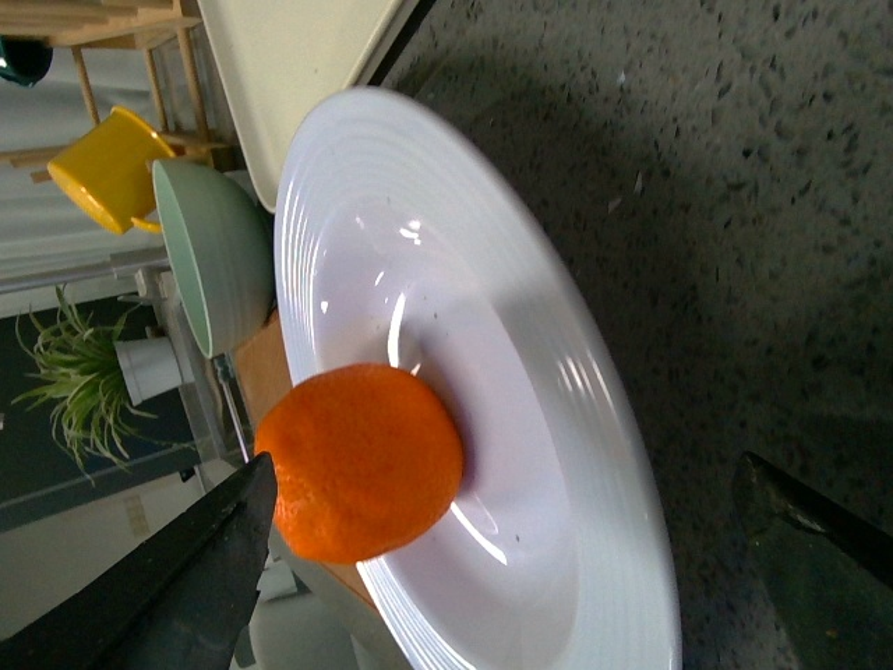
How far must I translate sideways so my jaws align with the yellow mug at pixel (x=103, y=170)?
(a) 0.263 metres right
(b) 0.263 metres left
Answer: b
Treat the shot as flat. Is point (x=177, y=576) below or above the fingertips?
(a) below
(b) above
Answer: a
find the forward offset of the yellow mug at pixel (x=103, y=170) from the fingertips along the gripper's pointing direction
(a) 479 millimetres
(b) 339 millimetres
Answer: b
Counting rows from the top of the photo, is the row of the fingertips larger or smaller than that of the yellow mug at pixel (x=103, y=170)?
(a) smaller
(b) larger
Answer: b
